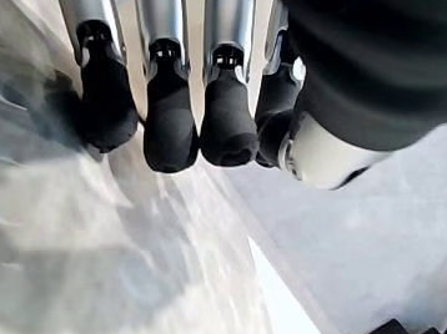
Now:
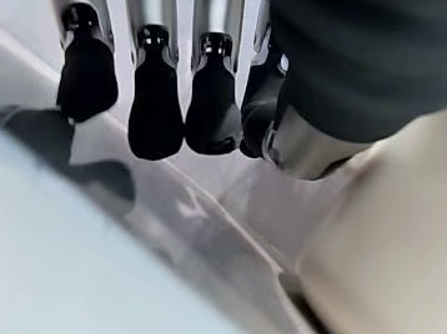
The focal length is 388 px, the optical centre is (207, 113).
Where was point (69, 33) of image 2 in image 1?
moved
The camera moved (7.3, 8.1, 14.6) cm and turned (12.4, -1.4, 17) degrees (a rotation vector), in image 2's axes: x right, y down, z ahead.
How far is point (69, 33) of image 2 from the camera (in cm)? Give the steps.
Match in image 1: it moved, so can't triangulate
Depth by eye ≈ 13.3 cm
